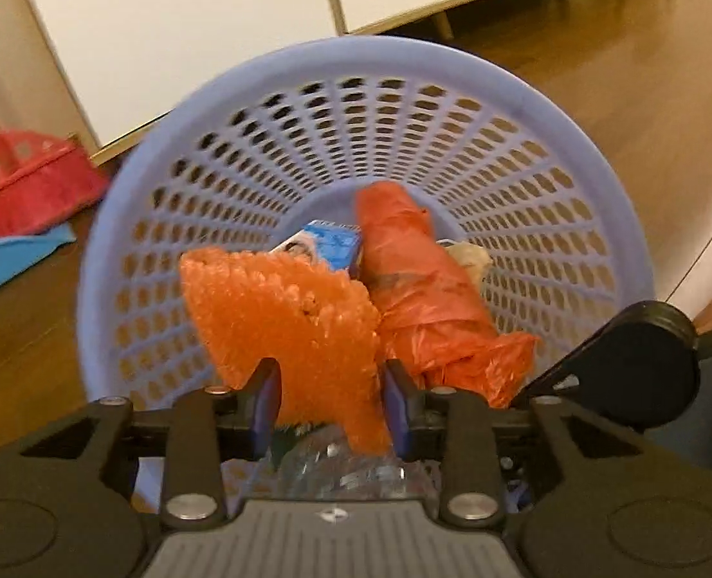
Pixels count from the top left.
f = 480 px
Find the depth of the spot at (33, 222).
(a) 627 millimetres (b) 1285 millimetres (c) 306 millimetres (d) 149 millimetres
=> a
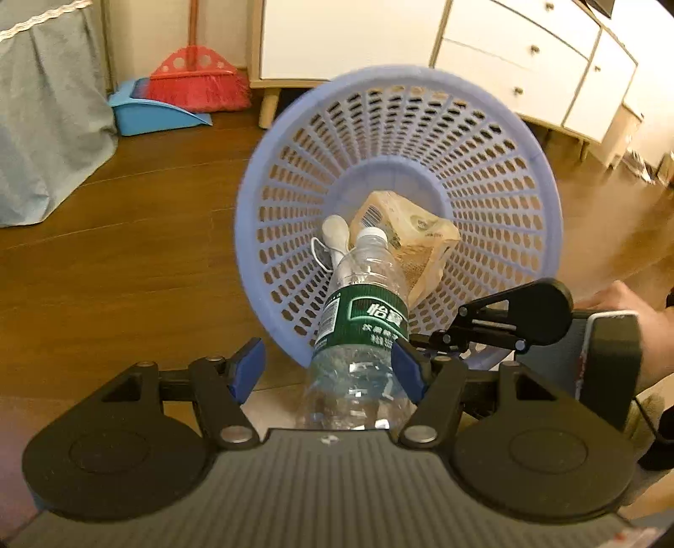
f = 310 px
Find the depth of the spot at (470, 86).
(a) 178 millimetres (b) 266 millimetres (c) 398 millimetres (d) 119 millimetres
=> a
